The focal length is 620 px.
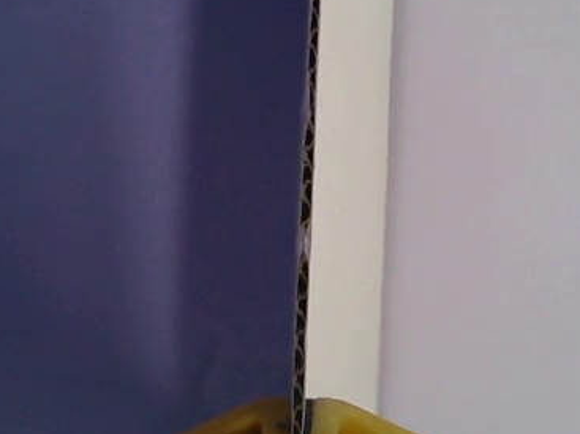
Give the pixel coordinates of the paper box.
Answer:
[78, 172]

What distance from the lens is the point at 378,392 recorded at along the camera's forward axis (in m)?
0.61

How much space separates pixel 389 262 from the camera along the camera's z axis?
22.96 inches

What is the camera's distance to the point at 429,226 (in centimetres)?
56.2

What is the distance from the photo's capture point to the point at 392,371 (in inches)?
23.64

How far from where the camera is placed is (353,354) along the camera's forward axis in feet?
1.72

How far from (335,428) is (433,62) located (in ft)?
1.62

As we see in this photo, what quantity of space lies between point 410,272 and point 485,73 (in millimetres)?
191

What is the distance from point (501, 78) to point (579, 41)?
0.07m

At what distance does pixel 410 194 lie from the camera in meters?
0.56

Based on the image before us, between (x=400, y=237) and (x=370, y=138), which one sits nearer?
(x=370, y=138)

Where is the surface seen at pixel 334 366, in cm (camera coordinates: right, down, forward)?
(3.5, 11.7, 48.5)

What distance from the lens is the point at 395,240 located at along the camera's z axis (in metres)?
0.58

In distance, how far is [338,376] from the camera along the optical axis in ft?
1.62

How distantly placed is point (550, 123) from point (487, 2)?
0.371 ft

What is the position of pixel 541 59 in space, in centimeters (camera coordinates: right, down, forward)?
(20.3, -12.8, 49.2)
